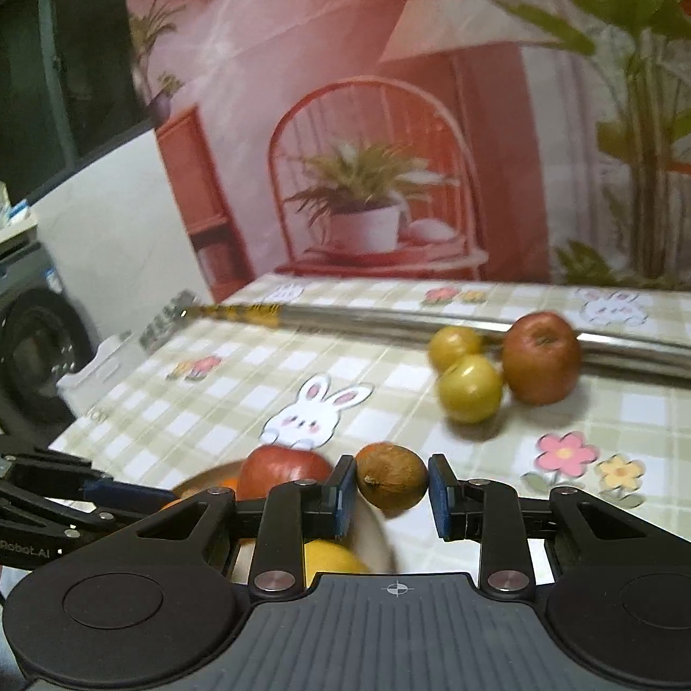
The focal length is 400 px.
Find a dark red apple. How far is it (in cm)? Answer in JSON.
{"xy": [542, 351], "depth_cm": 25.5}
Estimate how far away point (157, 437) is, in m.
0.36
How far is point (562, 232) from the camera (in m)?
0.59
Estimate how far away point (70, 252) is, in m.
1.11
